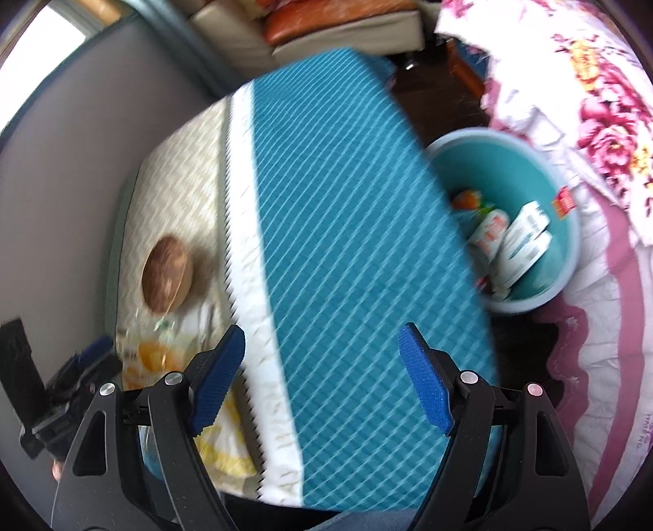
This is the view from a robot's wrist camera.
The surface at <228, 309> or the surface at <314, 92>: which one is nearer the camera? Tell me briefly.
The surface at <228, 309>.
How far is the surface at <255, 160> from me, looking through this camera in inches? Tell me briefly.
11.6 inches or so.
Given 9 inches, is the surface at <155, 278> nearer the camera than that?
No.
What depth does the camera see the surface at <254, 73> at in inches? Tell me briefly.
I'd estimate 32.6 inches.
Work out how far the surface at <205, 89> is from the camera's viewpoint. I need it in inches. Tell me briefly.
About 33.1 inches.
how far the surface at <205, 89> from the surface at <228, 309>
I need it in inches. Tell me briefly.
Estimated: 43.8 inches.
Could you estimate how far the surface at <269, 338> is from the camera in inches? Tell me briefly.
Looks like 8.7 inches.
